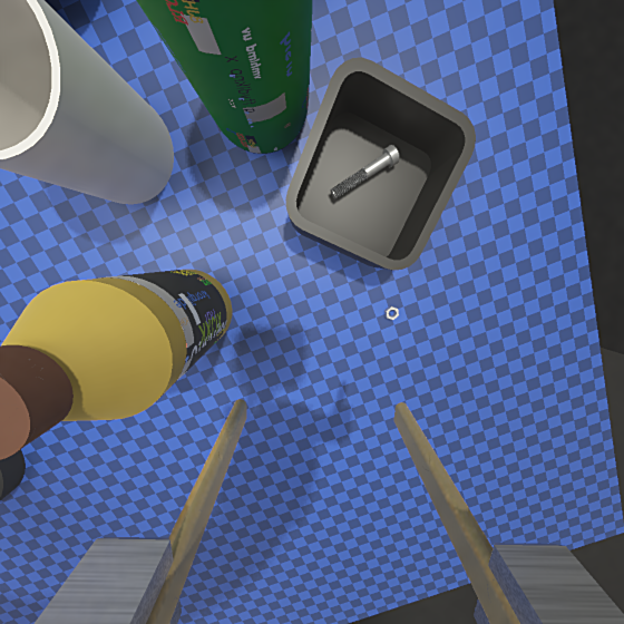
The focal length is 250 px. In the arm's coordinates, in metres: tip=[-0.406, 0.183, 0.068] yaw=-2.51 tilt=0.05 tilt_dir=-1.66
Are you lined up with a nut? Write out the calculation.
Nut: at (395, 314)
Spot straight below the gripper: (312, 339)
Gap right in the image ~ 0.067 m
Gap up in the image ~ 0.023 m
Image right, in the arm's axes = (cos(yaw), sin(yaw)) = (cos(-2.51), sin(-2.51)) = (-0.807, -0.590)
Image up, in the arm's axes = (-sin(yaw), cos(yaw)) = (0.590, -0.807)
Move = gap right * image right + gap up * image up = 0.067 * (-0.807, -0.590) + 0.023 * (0.590, -0.807) = (-0.040, -0.058) m
New position = tip + move = (-0.406, 0.183) + (-0.040, -0.058) = (-0.446, 0.125) m
Distance to move = sqrt((-0.040)**2 + (-0.058)**2) = 0.070 m
Lined up (within 0.02 m)? 0.070 >= 0.02, so no
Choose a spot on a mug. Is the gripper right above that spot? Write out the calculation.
Mug: at (80, 116)
Spot straight below the gripper: (312, 339)
Gap right in the image ~ -0.104 m
Gap up in the image ~ 0.124 m
Image right, in the arm's axes = (cos(yaw), sin(yaw)) = (cos(-2.51), sin(-2.51)) = (-0.807, -0.590)
Image up, in the arm's axes = (-sin(yaw), cos(yaw)) = (0.590, -0.807)
Move = gap right * image right + gap up * image up = -0.104 * (-0.807, -0.590) + 0.124 * (0.590, -0.807) = (0.157, -0.039) m
New position = tip + move = (-0.406, 0.183) + (0.157, -0.039) = (-0.249, 0.144) m
Distance to move = sqrt(0.157**2 + (-0.039)**2) = 0.162 m
Lined up (within 0.02 m)? 0.162 >= 0.02, so no
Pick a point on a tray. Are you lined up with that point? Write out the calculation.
Tray: at (391, 193)
Spot straight below the gripper: (312, 339)
Gap right in the image ~ 0.056 m
Gap up in the image ~ 0.115 m
Image right, in the arm's axes = (cos(yaw), sin(yaw)) = (cos(-2.51), sin(-2.51)) = (-0.807, -0.590)
Image up, in the arm's axes = (-sin(yaw), cos(yaw)) = (0.590, -0.807)
Move = gap right * image right + gap up * image up = 0.056 * (-0.807, -0.590) + 0.115 * (0.590, -0.807) = (0.023, -0.126) m
New position = tip + move = (-0.406, 0.183) + (0.023, -0.126) = (-0.383, 0.057) m
Distance to move = sqrt(0.023**2 + (-0.126)**2) = 0.128 m
Lined up (within 0.02 m)? 0.128 >= 0.02, so no
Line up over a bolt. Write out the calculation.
Bolt: at (368, 171)
Spot straight below the gripper: (312, 339)
Gap right in the image ~ 0.035 m
Gap up in the image ~ 0.126 m
Image right, in the arm's axes = (cos(yaw), sin(yaw)) = (cos(-2.51), sin(-2.51)) = (-0.807, -0.590)
Image up, in the arm's axes = (-sin(yaw), cos(yaw)) = (0.590, -0.807)
Move = gap right * image right + gap up * image up = 0.035 * (-0.807, -0.590) + 0.126 * (0.590, -0.807) = (0.046, -0.122) m
New position = tip + move = (-0.406, 0.183) + (0.046, -0.122) = (-0.360, 0.061) m
Distance to move = sqrt(0.046**2 + (-0.122)**2) = 0.130 m
Already lined up (within 0.02 m)? 0.130 >= 0.02, so no
